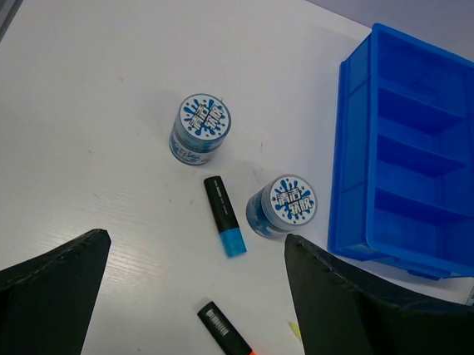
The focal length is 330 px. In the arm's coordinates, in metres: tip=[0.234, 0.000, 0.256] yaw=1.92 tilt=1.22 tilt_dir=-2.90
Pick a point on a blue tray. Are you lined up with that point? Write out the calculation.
Blue tray: pixel (402, 208)
Where the gripper would land if lowered straight down: (146, 281)
Offset right in the picture ≈ 0.354 m
Offset up in the picture ≈ 0.110 m
Picture right, in the arm's axes = (cos(yaw), sin(yaw)) = (cos(1.92), sin(1.92)) = (-0.342, 0.940)
Picture up, in the arm's axes = (-sin(yaw), cos(yaw)) = (-0.940, -0.342)
Move = offset right * picture right + offset up * picture up = 0.354 * (-0.342, 0.940) + 0.110 * (-0.940, -0.342) = (-0.224, 0.295) m
Target = tip + move = (0.234, 0.000) + (-0.224, 0.295) = (0.010, 0.295) m
Distance to move = sqrt((-0.224)^2 + 0.295^2) = 0.370 m
Lined up (within 0.02 m)? 0.370 >= 0.02, so no
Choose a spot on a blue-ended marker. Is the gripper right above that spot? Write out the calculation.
Blue-ended marker: pixel (218, 197)
Where the gripper would land if lowered straight down: (146, 281)
Offset right in the picture ≈ 0.081 m
Offset up in the picture ≈ 0.106 m
Picture right, in the arm's axes = (cos(yaw), sin(yaw)) = (cos(1.92), sin(1.92)) = (-0.342, 0.940)
Picture up, in the arm's axes = (-sin(yaw), cos(yaw)) = (-0.940, -0.342)
Move = offset right * picture right + offset up * picture up = 0.081 * (-0.342, 0.940) + 0.106 * (-0.940, -0.342) = (-0.127, 0.040) m
Target = tip + move = (0.234, 0.000) + (-0.127, 0.040) = (0.107, 0.040) m
Distance to move = sqrt((-0.127)^2 + 0.040^2) = 0.133 m
Lined up (within 0.02 m)? 0.133 >= 0.02, so no
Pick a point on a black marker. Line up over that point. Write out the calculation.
Black marker: pixel (233, 344)
Where the gripper would land if lowered straight down: (146, 281)
Offset right in the picture ≈ 0.099 m
Offset up in the picture ≈ -0.068 m
Picture right, in the arm's axes = (cos(yaw), sin(yaw)) = (cos(1.92), sin(1.92)) = (-0.342, 0.940)
Picture up, in the arm's axes = (-sin(yaw), cos(yaw)) = (-0.940, -0.342)
Move = offset right * picture right + offset up * picture up = 0.099 * (-0.342, 0.940) + (-0.068) * (-0.940, -0.342) = (0.030, 0.116) m
Target = tip + move = (0.234, 0.000) + (0.030, 0.116) = (0.264, 0.116) m
Distance to move = sqrt(0.030^2 + 0.116^2) = 0.120 m
Lined up before moving (within 0.02 m)? 0.120 >= 0.02, so no
